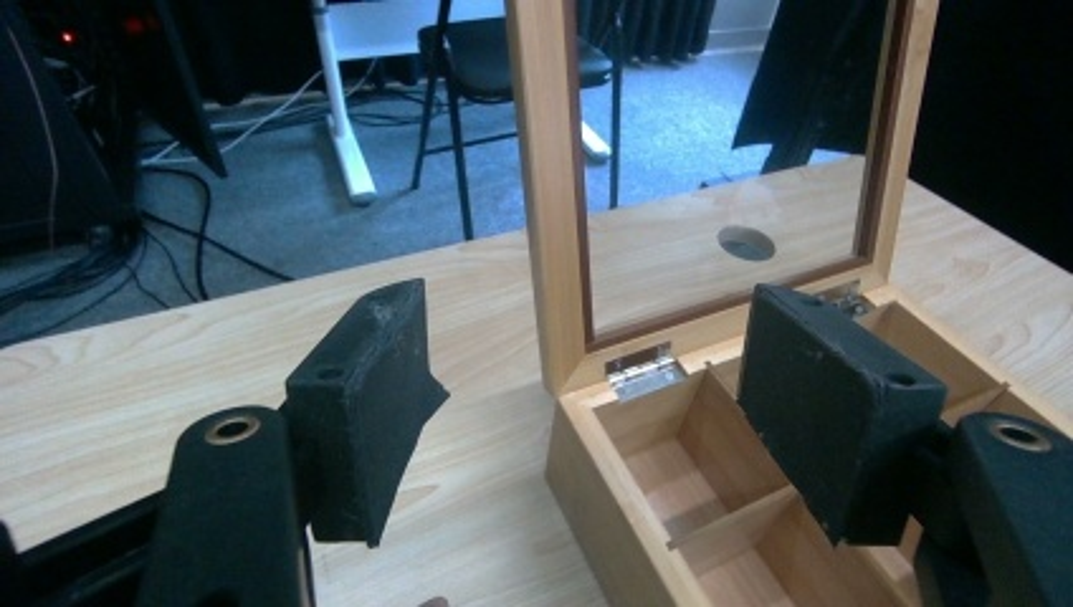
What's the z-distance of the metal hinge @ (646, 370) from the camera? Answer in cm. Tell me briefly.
Seen from the camera, the metal hinge @ (646, 370) lies at a depth of 27.0cm.
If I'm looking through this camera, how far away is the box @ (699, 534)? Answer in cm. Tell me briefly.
The z-distance from the camera to the box @ (699, 534) is 21.3cm.
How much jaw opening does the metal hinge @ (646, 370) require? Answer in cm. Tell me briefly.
Side to side, the width of the metal hinge @ (646, 370) is about 2.0cm.
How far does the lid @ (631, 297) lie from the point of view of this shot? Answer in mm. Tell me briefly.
The lid @ (631, 297) sits 263mm from the camera.
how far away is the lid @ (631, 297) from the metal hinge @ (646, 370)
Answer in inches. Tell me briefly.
The distance of the metal hinge @ (646, 370) from the lid @ (631, 297) is about 1.5in.
